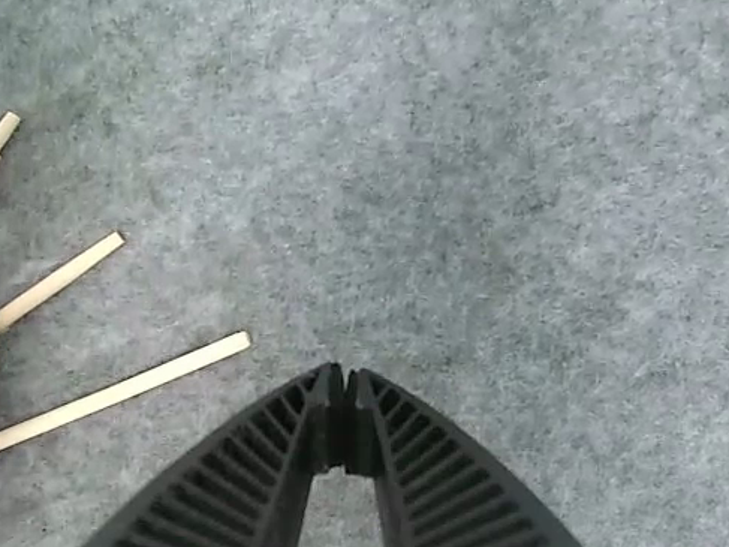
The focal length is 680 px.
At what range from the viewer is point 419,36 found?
211 millimetres

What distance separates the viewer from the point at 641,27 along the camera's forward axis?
0.20 meters

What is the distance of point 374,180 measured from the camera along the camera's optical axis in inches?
8.18

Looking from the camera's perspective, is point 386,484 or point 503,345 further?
point 503,345

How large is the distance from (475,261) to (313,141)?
0.204ft

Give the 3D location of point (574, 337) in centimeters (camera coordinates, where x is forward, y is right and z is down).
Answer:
(19.6, 6.1, 1.9)

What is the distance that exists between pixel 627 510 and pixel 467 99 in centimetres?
12.7

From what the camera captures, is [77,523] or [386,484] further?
[77,523]

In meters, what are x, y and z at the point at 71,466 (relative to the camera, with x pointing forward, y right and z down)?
(0.207, -0.089, 0.058)

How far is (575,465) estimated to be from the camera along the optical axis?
191 mm

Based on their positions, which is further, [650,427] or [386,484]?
[650,427]

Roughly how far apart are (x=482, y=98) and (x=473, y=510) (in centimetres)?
14.4

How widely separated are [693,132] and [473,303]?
0.08 metres

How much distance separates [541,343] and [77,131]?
0.16 metres

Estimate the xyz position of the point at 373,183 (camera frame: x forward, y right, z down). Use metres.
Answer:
(0.208, 0.003, -0.027)

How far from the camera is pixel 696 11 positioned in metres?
0.20

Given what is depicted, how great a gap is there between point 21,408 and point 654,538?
0.19 m

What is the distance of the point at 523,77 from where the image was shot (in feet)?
0.68

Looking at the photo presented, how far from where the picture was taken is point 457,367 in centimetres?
19.8

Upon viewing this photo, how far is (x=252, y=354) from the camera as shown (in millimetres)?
205

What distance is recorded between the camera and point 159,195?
21.4 centimetres
